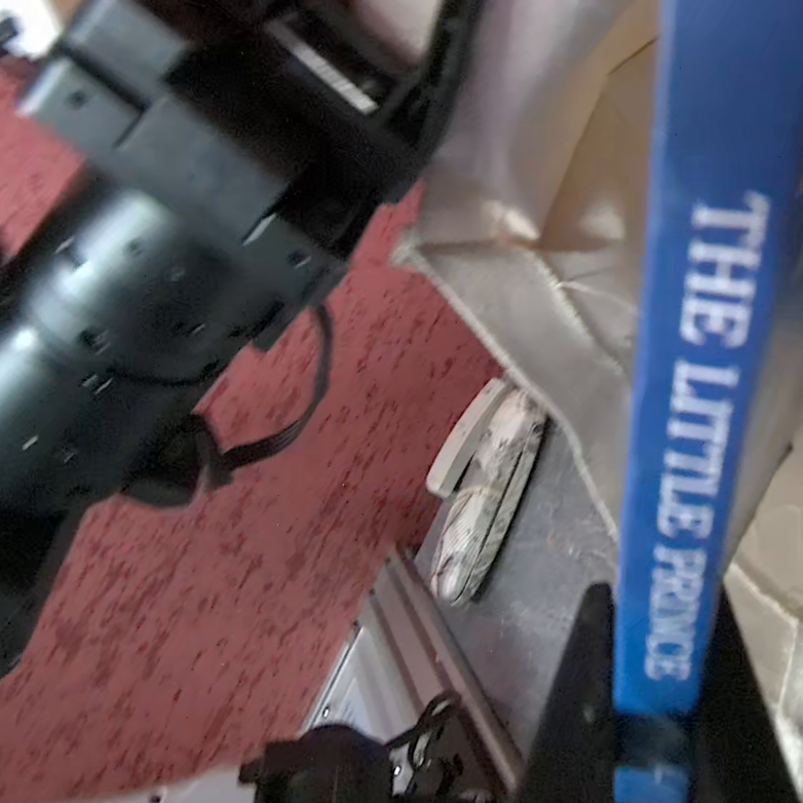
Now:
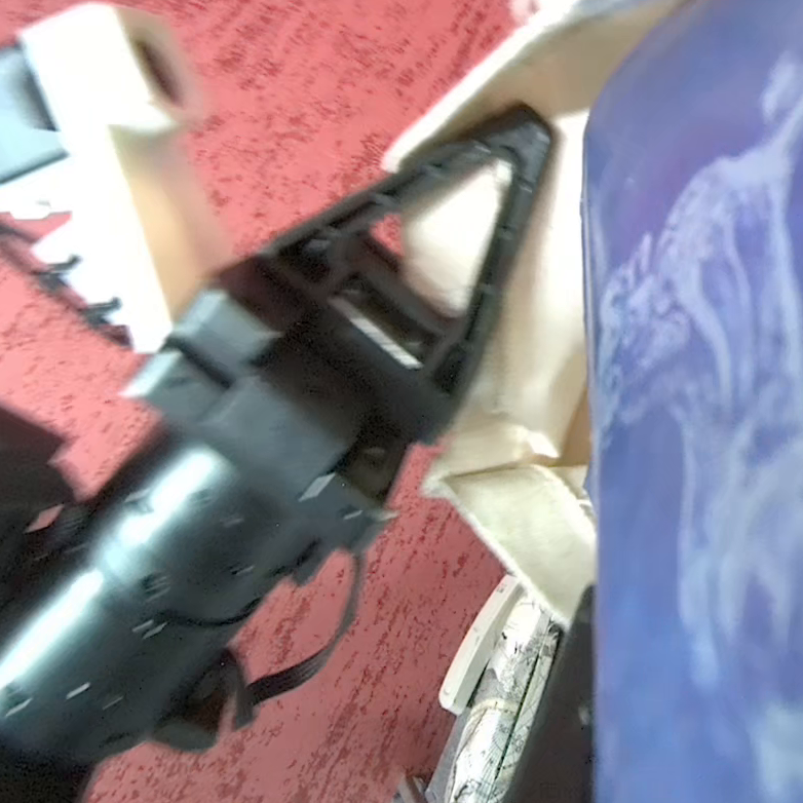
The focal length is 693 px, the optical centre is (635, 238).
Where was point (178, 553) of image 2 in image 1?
[117, 307]
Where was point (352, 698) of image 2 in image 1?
[344, 479]
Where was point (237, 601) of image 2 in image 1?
[195, 362]
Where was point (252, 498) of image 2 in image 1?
[196, 250]
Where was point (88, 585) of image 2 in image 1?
[23, 338]
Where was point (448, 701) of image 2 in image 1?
[435, 486]
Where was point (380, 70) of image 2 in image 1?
out of view
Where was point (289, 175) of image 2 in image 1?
out of view
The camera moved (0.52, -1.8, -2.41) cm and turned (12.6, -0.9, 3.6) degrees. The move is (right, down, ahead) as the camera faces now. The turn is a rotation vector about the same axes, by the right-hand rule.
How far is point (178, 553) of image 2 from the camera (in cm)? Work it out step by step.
In image 1: (117, 307)
Lens distortion: small, but non-square pixels can throw off triangulation
Depth ≈ 17.9 cm
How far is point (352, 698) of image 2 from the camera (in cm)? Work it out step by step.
In image 1: (344, 479)
Lens distortion: small, but non-square pixels can throw off triangulation
Depth ≈ 62.4 cm
